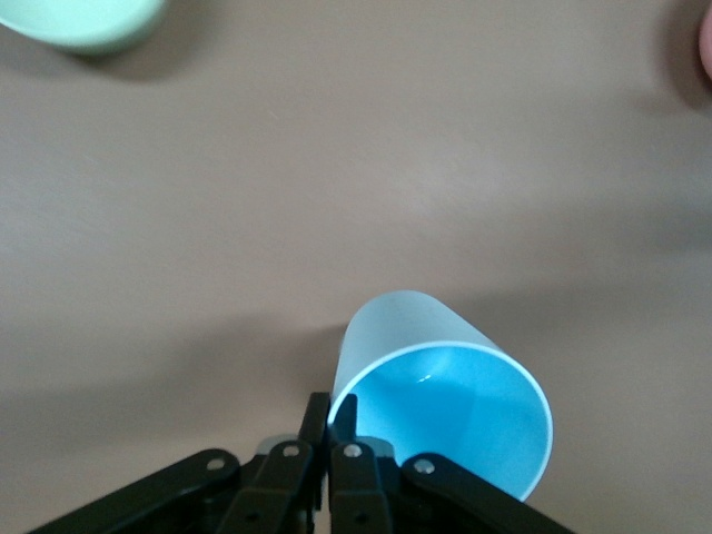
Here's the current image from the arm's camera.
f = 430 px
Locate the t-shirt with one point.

I don't see the t-shirt anywhere in the frame.

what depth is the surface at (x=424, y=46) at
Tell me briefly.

Looks like 15.0 in.

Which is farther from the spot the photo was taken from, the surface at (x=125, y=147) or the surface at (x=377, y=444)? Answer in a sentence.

I'd go with the surface at (x=125, y=147).

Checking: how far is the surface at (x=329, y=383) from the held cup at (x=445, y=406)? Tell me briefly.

7.4 in or so.

